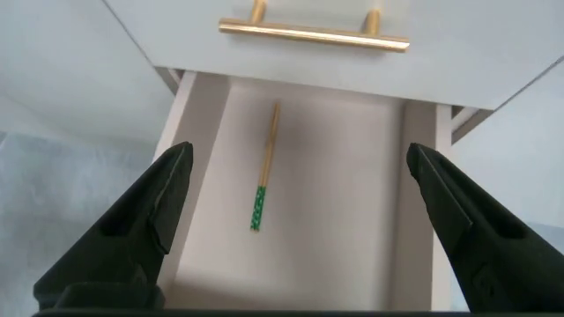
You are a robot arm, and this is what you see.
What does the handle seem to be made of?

Gold-coloured metal

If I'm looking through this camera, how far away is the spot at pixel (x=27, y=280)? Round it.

Approx. 79 centimetres.

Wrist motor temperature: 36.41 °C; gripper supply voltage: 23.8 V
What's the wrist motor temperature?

The wrist motor temperature is 36.41 °C.

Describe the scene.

An open, light-coloured drawer holds a single thin stick with a green patterned end. Above it is a white panel with a gold bar handle, and two black gripper fingers reach in from the sides.

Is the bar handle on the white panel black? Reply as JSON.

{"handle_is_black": false, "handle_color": "gold"}

